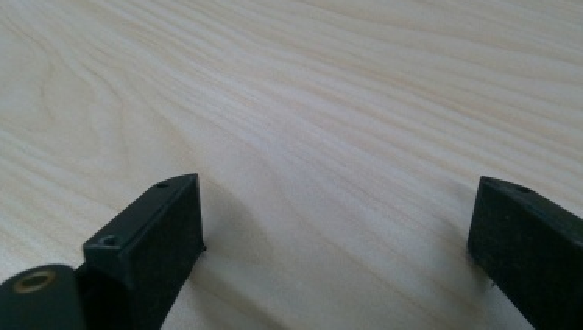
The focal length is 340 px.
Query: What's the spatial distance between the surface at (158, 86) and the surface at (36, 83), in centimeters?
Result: The distance is about 4.9 centimeters.
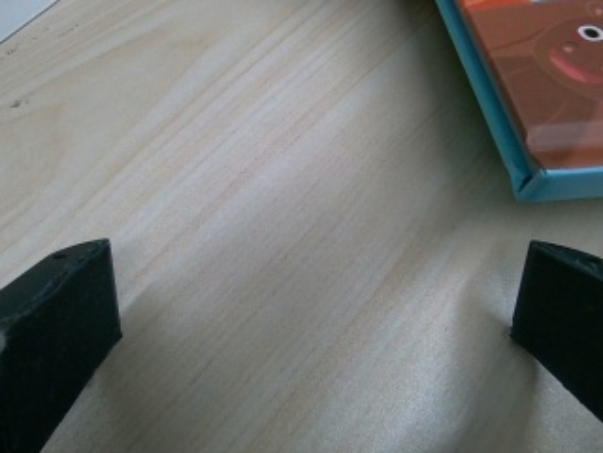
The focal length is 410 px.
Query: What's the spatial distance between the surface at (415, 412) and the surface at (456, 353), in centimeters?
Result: The distance is about 1.7 centimeters.
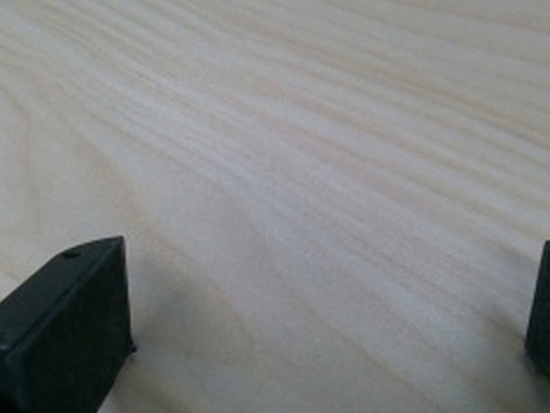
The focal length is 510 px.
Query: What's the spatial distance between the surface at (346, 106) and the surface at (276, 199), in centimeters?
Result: The distance is about 3.3 centimeters.
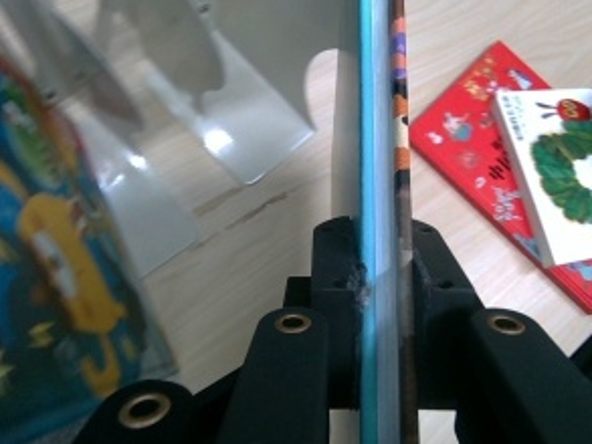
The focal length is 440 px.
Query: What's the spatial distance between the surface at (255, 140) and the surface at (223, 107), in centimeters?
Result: The distance is about 4.1 centimeters.
